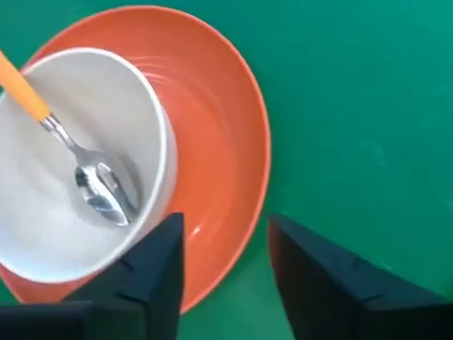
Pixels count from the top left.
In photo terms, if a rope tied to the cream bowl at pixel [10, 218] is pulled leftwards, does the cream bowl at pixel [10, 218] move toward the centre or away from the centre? Away from the centre
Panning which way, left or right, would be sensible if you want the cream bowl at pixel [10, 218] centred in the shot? Left
